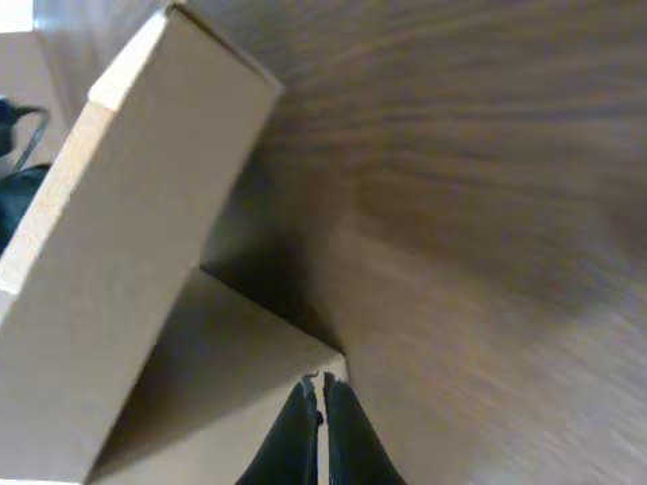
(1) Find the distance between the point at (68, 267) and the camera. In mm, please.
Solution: 103 mm
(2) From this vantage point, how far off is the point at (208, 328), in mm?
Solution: 217 mm
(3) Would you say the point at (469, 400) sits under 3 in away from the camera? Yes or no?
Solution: no
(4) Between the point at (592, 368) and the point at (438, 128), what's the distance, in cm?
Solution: 6.2 cm
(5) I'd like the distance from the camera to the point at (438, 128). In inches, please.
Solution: 4.1 in
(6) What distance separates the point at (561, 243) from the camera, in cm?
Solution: 8.7 cm
